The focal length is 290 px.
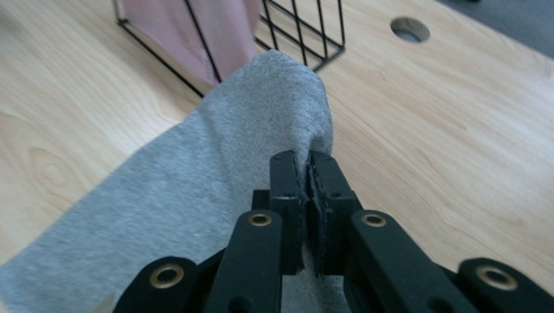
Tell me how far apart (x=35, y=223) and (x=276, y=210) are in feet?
0.681

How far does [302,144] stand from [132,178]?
0.155 m

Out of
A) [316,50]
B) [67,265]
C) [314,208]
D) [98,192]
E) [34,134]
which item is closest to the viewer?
[314,208]

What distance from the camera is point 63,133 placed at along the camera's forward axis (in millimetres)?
233

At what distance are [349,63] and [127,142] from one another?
0.232m

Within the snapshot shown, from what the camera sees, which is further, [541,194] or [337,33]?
[337,33]

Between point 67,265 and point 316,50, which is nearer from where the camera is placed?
point 67,265

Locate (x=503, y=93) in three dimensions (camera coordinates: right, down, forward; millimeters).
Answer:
(245, -68, 304)

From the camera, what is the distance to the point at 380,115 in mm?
273

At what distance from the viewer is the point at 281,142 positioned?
13.5cm

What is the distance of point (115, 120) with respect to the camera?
0.244m

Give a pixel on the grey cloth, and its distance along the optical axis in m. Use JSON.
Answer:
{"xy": [216, 170], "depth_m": 0.218}

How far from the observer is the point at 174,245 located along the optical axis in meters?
0.195

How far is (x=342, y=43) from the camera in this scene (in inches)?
12.41

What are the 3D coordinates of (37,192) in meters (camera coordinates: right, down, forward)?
(-0.176, 0.027, 0.207)

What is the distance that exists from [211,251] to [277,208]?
13.4 cm

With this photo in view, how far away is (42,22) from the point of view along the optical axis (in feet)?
0.970

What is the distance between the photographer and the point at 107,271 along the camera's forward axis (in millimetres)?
184
